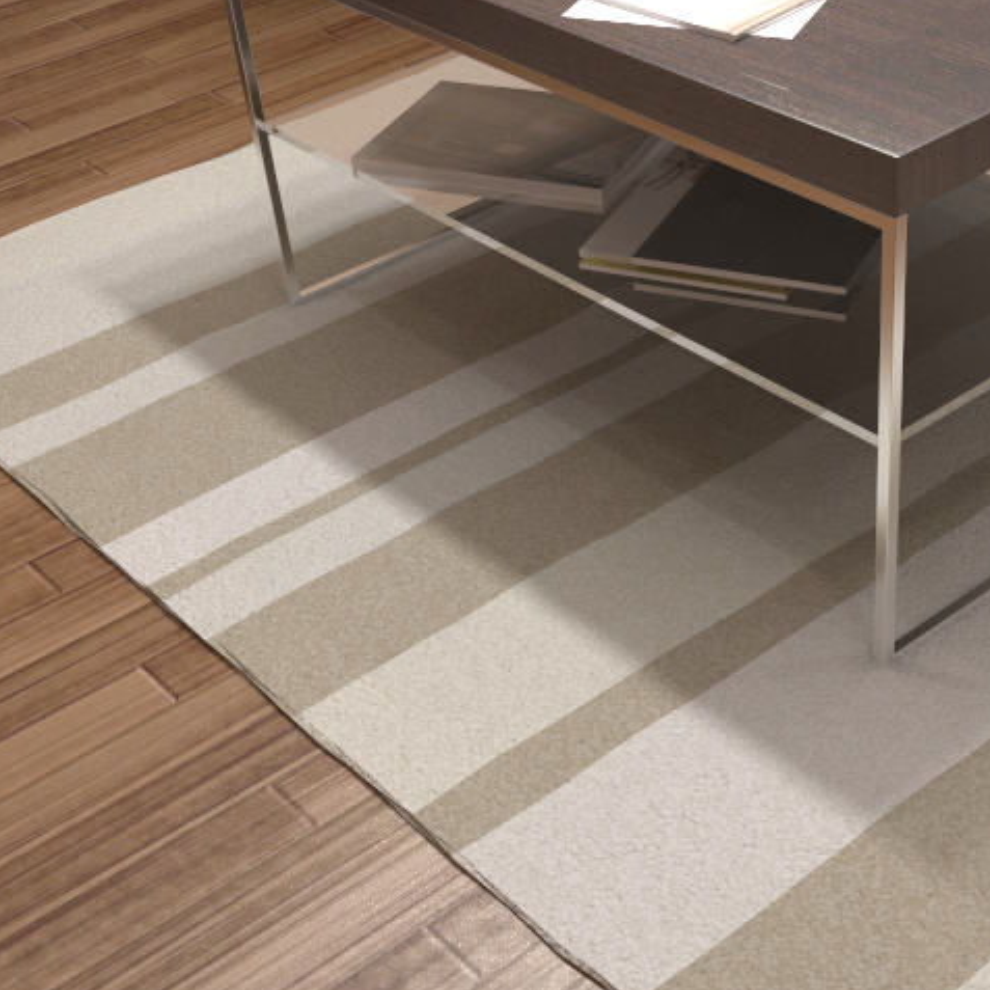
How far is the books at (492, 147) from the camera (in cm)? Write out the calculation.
Edges: (385, 127), (653, 162)
Actual span ≈ 33.3 cm
Span in the image = √((653 − 385)² + (162 − 127)²) = 270 px
Focal length ≈ 1840 px
Distance = focal length × actual span ÷ span in the image = 1840 × 33.3 ÷ 270 = 226.9 cm
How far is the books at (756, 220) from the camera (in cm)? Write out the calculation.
Edges: (673, 210), (856, 283)
Actual span ≈ 22.0 cm
Span in the image = √((856 − 673)² + (283 − 210)²) = 197 px
Distance = focal length × actual span ÷ span in the image = 1840 × 22.0 ÷ 197 = 205.5 cm
